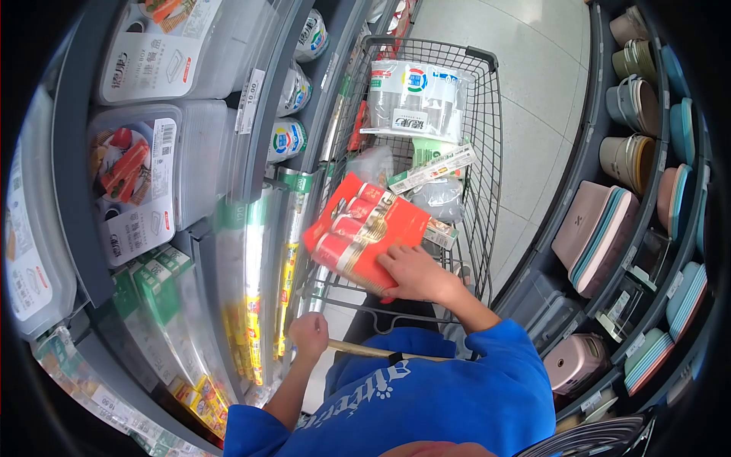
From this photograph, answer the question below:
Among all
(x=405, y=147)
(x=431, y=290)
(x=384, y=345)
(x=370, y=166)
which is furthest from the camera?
(x=405, y=147)

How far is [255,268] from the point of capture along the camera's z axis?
540 mm

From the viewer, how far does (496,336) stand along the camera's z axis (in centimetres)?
34.7

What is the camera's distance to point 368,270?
0.514 meters

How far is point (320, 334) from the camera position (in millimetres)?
522

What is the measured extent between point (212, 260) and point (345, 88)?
0.678 meters

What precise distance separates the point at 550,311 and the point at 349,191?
127.8cm

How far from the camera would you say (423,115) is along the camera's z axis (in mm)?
650

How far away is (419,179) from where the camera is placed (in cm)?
75.1

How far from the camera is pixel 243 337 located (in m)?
0.641

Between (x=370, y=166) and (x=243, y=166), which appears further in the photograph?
(x=370, y=166)

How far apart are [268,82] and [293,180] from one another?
403 millimetres

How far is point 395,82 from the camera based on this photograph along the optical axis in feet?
1.989

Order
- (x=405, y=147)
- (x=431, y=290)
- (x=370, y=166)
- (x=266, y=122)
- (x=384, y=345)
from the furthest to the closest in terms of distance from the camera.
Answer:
(x=405, y=147)
(x=370, y=166)
(x=384, y=345)
(x=431, y=290)
(x=266, y=122)

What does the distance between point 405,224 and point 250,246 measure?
387 millimetres

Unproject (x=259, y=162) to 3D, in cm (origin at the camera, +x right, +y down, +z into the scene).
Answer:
(-17.2, -12.2, 34.5)

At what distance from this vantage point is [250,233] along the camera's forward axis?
1.603 feet

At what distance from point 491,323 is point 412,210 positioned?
1.182ft

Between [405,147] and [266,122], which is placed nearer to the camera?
[266,122]

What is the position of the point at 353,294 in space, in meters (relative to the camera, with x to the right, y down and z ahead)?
(-0.080, 0.465, 1.866)

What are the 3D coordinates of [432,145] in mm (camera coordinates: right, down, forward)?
(230, -306, 715)

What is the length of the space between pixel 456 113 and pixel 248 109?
649 mm

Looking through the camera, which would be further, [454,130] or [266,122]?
[454,130]
